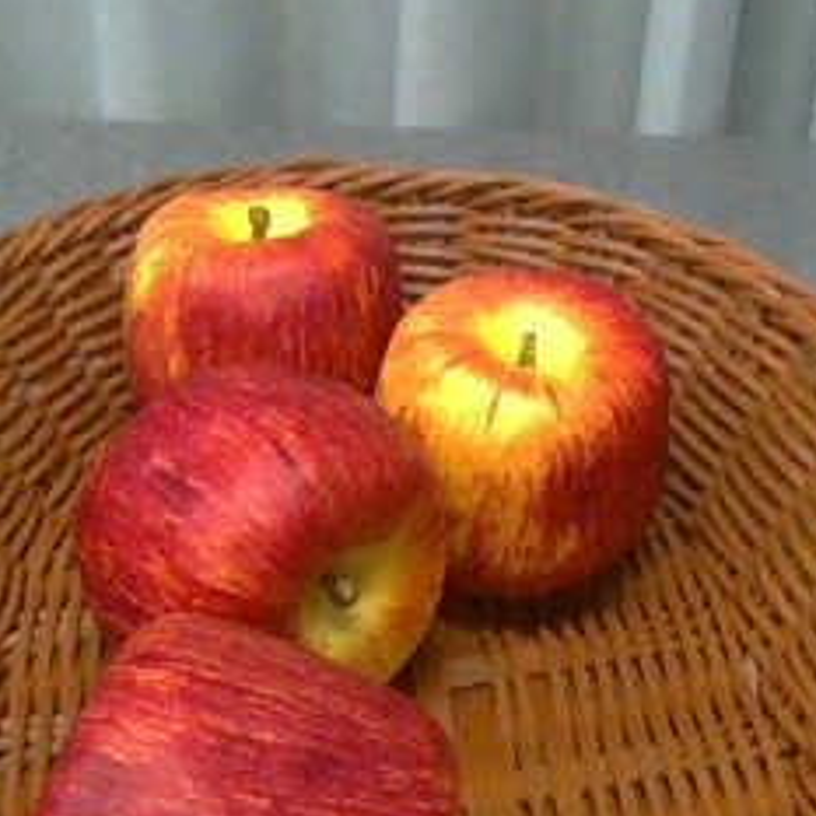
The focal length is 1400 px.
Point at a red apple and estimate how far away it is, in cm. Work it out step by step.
Position in the image: (523, 376)
Edge pixels: (482, 271), (596, 573)
Size in the image = sqrt((596 - 482)^2 + (573 - 271)^2) = 323 px
Real size ≈ 7.3 cm
Depth = focal length * real size / size in the image = 1400 * 7.3 / 323 = 31.6 cm
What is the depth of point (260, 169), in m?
0.39
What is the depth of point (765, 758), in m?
0.28
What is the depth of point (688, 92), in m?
0.62
